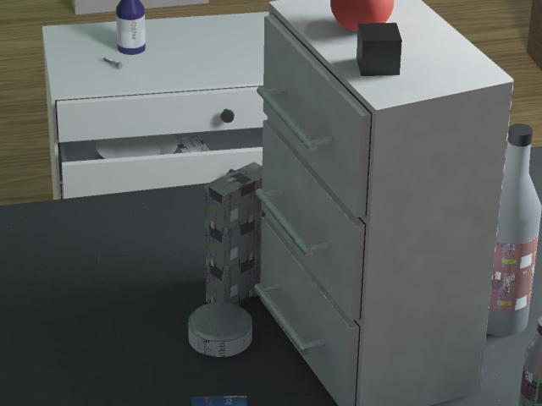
Please compute the straight-line distance between the block at pixel (x=378, y=49) and the box at pixel (x=233, y=235). 43 centimetres
Next: the box at pixel (x=233, y=235) or the block at pixel (x=378, y=49), which is closer to the camera? The block.
Give me the direct distance from pixel (x=405, y=332) to the can at pixel (x=219, y=330). 28 centimetres or so.
Can you tell how far the bottle at pixel (x=515, y=239) is from the camera? About 216 centimetres from the camera.
Give me the range from the camera to the can at pixel (x=219, y=330). 219 centimetres, roughly.
Not the pixel distance, the real one: how far is pixel (x=383, y=219) from the bottle at pixel (x=515, y=239)? It comes to 30 centimetres.
